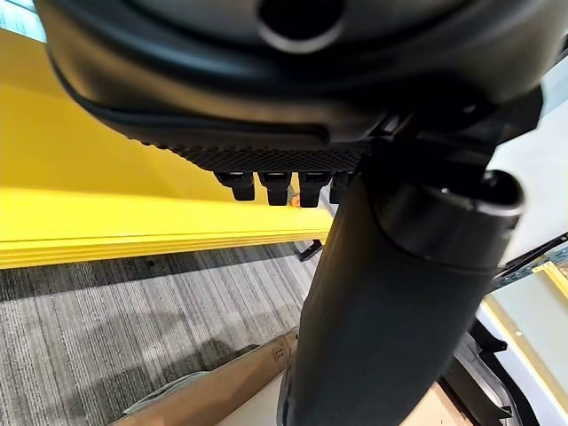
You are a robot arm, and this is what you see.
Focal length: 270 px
**Question:** Pixel (x=163, y=300): less than 100 centimetres from camera? Return a boolean.
**Answer:** true

**Question:** How far from the camera would you say pixel (x=362, y=292) is? No need to be exact. Don't use digits.
**Answer:** eight centimetres

**Question:** Tell me the distance from the viewpoint to pixel (x=316, y=315). No need to be exact. Don't use digits.
**Answer:** nine centimetres

**Question:** Between pixel (x=103, y=382) and pixel (x=362, y=292), what's the distance? No need to be exact. Don't use digits.
**Answer:** sixty-four centimetres

**Question:** Give the depth of pixel (x=427, y=374) relative to the camera. No need to be exact. Don't use digits.
**Answer:** eight centimetres

**Question:** Need depth of pixel (x=466, y=329) from the camera. No need to be exact. Don't use digits.
**Answer:** eight centimetres

